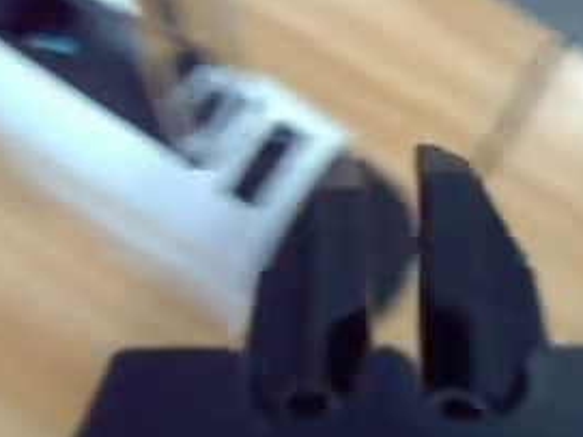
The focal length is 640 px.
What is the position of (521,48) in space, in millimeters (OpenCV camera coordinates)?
(227, -169, 605)

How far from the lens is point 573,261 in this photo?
537 millimetres

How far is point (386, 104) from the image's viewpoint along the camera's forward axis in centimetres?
57.5

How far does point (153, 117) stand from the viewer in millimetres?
318

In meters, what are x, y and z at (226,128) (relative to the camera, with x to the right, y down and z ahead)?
(-0.031, -0.044, 0.315)

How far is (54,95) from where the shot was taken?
32.2cm

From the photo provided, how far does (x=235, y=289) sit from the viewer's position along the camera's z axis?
0.347 metres

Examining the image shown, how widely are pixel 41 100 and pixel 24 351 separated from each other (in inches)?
9.35

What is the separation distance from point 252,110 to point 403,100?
0.949ft

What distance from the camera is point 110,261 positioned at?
0.516m

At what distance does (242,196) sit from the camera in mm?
309

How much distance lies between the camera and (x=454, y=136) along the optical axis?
569 mm

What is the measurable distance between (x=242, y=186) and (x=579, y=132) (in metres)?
0.406

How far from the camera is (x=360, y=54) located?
58.9 cm

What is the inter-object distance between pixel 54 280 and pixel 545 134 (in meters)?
0.436

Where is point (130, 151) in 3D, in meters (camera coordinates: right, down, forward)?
(-0.076, -0.032, 0.319)
